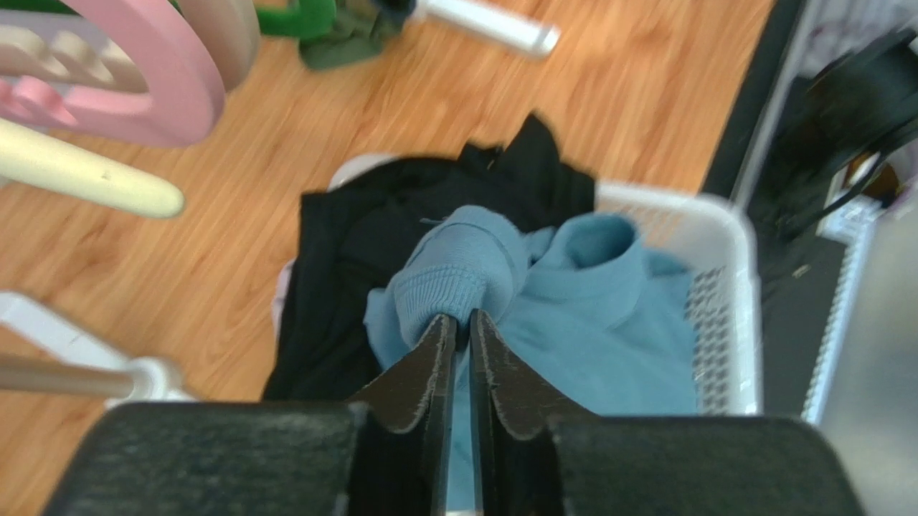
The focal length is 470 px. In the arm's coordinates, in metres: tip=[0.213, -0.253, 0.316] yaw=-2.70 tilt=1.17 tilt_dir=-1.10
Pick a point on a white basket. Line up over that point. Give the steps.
White basket: pixel (690, 224)
Going straight down, the gripper lands at: (489, 377)
Error right in the image ≈ 0.172 m
Error up in the image ≈ 0.122 m
Image right, in the arm's axes = (cos(yaw), sin(yaw)) = (cos(-2.70), sin(-2.70)) = (-0.904, -0.427)
Image up, in the arm's axes = (-sin(yaw), cos(yaw)) = (0.427, -0.904)
Move = error right × image right + error up × image up = 0.172 × (-0.904, -0.427) + 0.122 × (0.427, -0.904) = (-0.103, -0.184) m
Goal = tip + move = (0.213, -0.253) + (-0.103, -0.184) = (0.110, -0.437) m
Distance to move = √((-0.103)² + (-0.184)²) = 0.211 m
Lined up to begin with (within 0.02 m)? 0.211 ≥ 0.02, so no
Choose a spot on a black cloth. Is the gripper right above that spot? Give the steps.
Black cloth: pixel (364, 221)
Going straight down, the gripper lands at: (489, 377)
Error right in the image ≈ -0.084 m
Error up in the image ≈ 0.097 m
Image right, in the arm's axes = (cos(yaw), sin(yaw)) = (cos(-2.70), sin(-2.70)) = (-0.904, -0.427)
Image up, in the arm's axes = (-sin(yaw), cos(yaw)) = (0.427, -0.904)
Move = error right × image right + error up × image up = -0.084 × (-0.904, -0.427) + 0.097 × (0.427, -0.904) = (0.117, -0.052) m
Goal = tip + move = (0.213, -0.253) + (0.117, -0.052) = (0.330, -0.305) m
Distance to move = √(0.117² + (-0.052)²) = 0.128 m
Lined up (within 0.02 m)? 0.128 ≥ 0.02, so no
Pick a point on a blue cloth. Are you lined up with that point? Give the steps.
Blue cloth: pixel (581, 292)
Going straight down, the gripper lands at: (489, 377)
Error right in the image ≈ 0.063 m
Error up in the image ≈ 0.043 m
Image right, in the arm's axes = (cos(yaw), sin(yaw)) = (cos(-2.70), sin(-2.70)) = (-0.904, -0.427)
Image up, in the arm's axes = (-sin(yaw), cos(yaw)) = (0.427, -0.904)
Move = error right × image right + error up × image up = 0.063 × (-0.904, -0.427) + 0.043 × (0.427, -0.904) = (-0.039, -0.066) m
Goal = tip + move = (0.213, -0.253) + (-0.039, -0.066) = (0.174, -0.319) m
Distance to move = √((-0.039)² + (-0.066)²) = 0.077 m
Lined up (within 0.02 m)? 0.077 ≥ 0.02, so no
